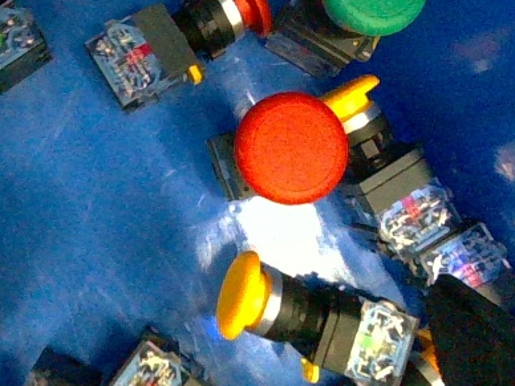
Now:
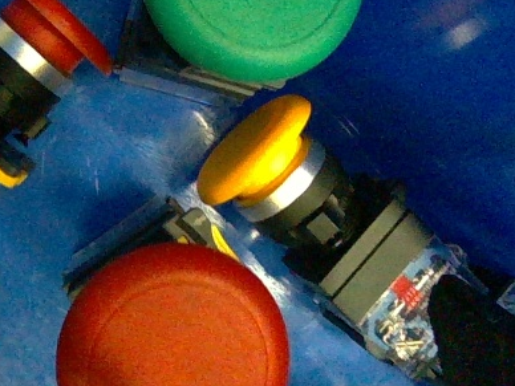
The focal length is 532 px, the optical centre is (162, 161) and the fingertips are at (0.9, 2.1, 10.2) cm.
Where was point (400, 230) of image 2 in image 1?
[415, 167]
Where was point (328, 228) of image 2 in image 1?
[373, 150]
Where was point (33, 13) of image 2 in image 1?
out of view
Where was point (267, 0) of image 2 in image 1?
out of view
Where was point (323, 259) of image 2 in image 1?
[365, 171]
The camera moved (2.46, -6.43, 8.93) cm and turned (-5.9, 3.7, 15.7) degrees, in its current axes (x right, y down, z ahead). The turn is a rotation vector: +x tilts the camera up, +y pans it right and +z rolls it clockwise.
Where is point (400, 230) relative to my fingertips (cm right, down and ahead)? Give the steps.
In image 1: (415, 167)
Lens distortion: small
Corrected for the turn = (415, 167) rotated by (5.9, -3.7, -15.7) degrees = (362, 50)
Parallax in y = 50 − 230 = -180 px
Pixels from centre = 50 − 161 = -111 px
Depth = (focal length × move down − pixels from centre × move ahead) ÷ parallax = (532 × (-6.43) − (-111) × 8.93) ÷ (-180) = (-3420.76 − (-991.23)) ÷ (-180) = -2429.53 ÷ (-180) = 13.5 cm
Right of the camera = (x − centre x) × depth ÷ focal length = (400 − 162) × 13.5 ÷ 532 = 6.0 cm
Down from the camera = (y − centre y) × depth ÷ focal length = (230 − 161) × 13.5 ÷ 532 = 1.8 cm
From the fingertips = (right, down, depth) − fingertips = (6.0, 1.8, 13.5) − (0.9, 2.1, 10.2) = (5.1, -0.3, 3.3) cm
Between the fingers? no
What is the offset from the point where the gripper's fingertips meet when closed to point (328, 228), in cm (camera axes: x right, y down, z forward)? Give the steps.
In image 1: (373, 150)
Lens distortion: small
Corrected for the turn = (373, 150) rotated by (5.9, -3.7, -15.7) degrees = (319, 45)
Parallax in y = 45 − 228 = -183 px
Pixels from centre = 45 − 161 = -116 px
Depth = (focal length × move down − pixels from centre × move ahead) ÷ parallax = (532 × (-6.43) − (-116) × 8.93) ÷ (-183) = (-3420.76 − (-1035.88)) ÷ (-183) = -2384.88 ÷ (-183) = 13.0 cm
Right of the camera = (x − centre x) × depth ÷ focal length = (328 − 162) × 13.0 ÷ 532 = 4.1 cm
Down from the camera = (y − centre y) × depth ÷ focal length = (228 − 161) × 13.0 ÷ 532 = 1.6 cm
From the fingertips = (right, down, depth) − fingertips = (4.1, 1.6, 13.0) − (0.9, 2.1, 10.2) = (3.2, -0.5, 2.8) cm
Between the fingers? no
